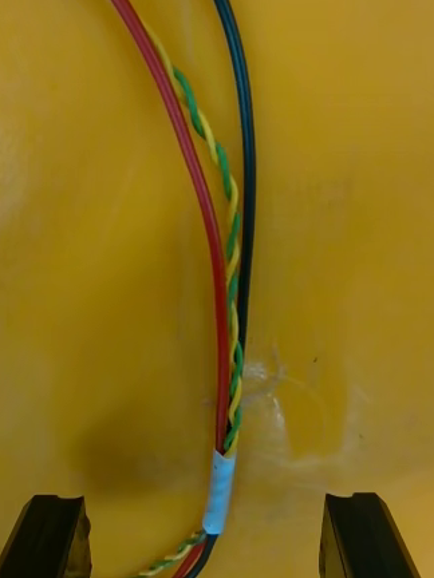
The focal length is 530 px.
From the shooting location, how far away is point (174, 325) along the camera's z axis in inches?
3.74

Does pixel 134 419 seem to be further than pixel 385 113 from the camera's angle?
Yes

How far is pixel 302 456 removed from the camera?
4.53 inches

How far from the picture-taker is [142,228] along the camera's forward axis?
0.085 meters

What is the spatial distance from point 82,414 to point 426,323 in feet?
0.222

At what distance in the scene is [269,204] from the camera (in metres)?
0.084

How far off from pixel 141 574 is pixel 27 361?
0.068m

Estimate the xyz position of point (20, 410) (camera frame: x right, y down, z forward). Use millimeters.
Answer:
(-38, 23, 102)

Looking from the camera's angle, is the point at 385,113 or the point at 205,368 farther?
the point at 205,368

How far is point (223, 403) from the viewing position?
102 millimetres

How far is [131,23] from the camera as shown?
0.067m

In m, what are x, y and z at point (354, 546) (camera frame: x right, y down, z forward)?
(0.023, 0.043, 0.090)

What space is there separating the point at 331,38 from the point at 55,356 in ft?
0.230

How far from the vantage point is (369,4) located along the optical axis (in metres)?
0.070

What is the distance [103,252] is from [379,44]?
0.052 m

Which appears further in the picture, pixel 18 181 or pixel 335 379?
pixel 335 379

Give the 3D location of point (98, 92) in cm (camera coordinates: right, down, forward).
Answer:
(-1.7, -2.8, 7.3)

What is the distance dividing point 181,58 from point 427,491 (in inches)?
4.27

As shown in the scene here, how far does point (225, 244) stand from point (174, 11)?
36 millimetres

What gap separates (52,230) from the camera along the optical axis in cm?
8.4

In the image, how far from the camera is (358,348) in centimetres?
10.1
